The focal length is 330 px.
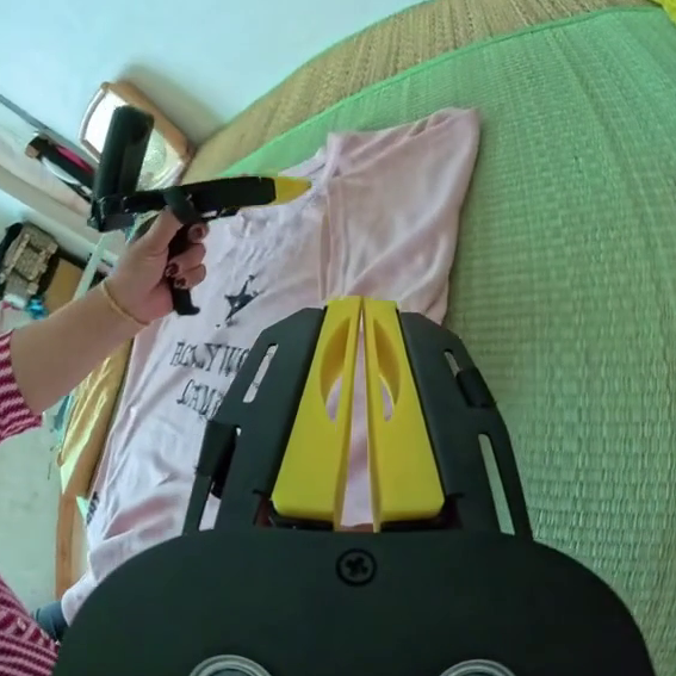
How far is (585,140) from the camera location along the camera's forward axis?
21.5cm

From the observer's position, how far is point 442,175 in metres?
0.298

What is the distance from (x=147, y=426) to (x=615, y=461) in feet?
2.059

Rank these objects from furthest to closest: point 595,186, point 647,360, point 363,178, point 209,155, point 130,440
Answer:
point 209,155 > point 130,440 > point 363,178 > point 595,186 > point 647,360

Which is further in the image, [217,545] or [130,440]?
[130,440]

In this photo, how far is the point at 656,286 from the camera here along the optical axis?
0.521ft

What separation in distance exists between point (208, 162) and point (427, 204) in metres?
0.862

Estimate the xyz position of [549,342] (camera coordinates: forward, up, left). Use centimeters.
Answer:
(20.1, -0.5, -14.3)

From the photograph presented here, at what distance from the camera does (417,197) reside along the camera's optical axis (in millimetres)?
312

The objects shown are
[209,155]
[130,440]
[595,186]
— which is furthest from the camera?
[209,155]

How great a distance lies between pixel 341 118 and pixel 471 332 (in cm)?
44.8

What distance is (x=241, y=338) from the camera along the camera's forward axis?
0.429 metres

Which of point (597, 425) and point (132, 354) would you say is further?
point (132, 354)

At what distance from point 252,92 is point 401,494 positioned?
1.130 meters

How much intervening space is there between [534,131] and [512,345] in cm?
22.0

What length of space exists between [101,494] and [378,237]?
715mm

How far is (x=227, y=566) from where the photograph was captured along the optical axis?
48mm

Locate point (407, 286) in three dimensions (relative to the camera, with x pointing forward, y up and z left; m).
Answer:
(0.283, 0.044, -0.060)

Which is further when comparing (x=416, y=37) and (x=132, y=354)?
(x=132, y=354)

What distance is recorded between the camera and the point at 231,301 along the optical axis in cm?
48.1

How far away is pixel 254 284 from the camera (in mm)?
456

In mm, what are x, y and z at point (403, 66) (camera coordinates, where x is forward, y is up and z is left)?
(441, 455, -105)

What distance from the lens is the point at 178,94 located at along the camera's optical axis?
2.799 ft
